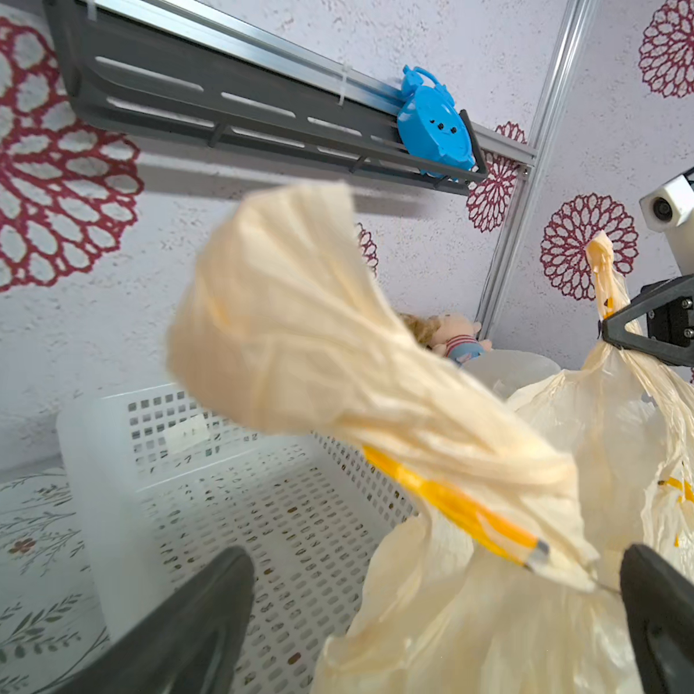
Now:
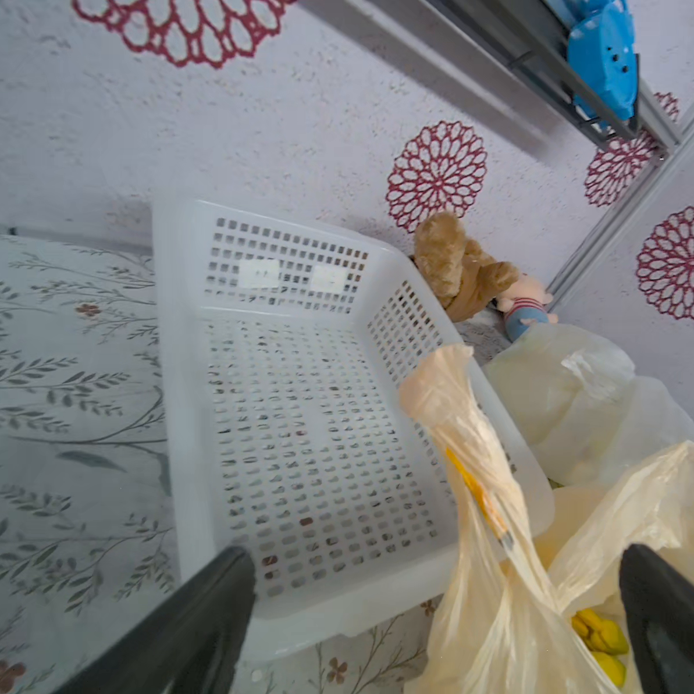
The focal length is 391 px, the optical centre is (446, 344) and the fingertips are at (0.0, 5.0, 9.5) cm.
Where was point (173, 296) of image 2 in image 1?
[97, 496]
